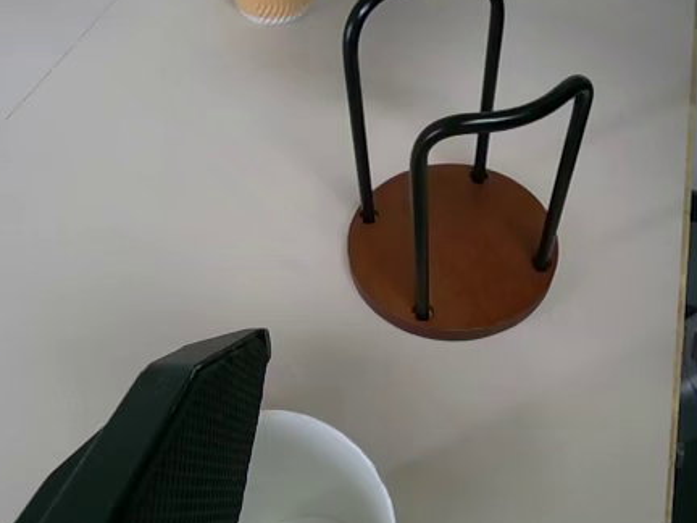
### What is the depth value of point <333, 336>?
Around 306 millimetres.

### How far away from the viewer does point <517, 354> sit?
Estimated at 291 millimetres.

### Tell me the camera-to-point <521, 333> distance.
Depth: 297 millimetres.

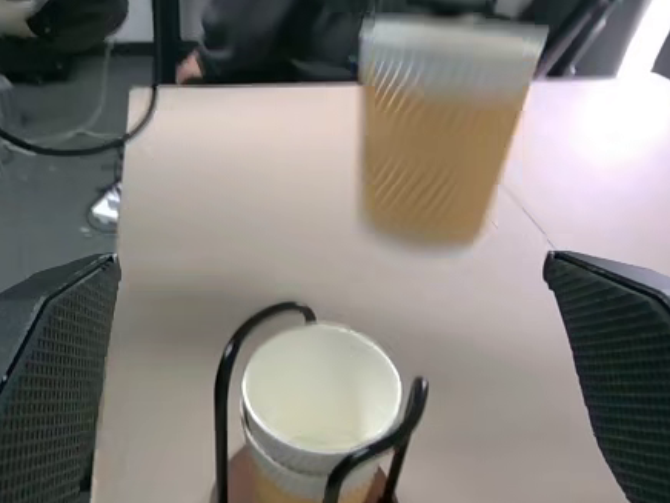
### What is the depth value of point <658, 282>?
Around 87 millimetres.

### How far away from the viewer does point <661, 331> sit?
Estimated at 81 millimetres.

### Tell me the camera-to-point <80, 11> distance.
Depth: 365 millimetres.

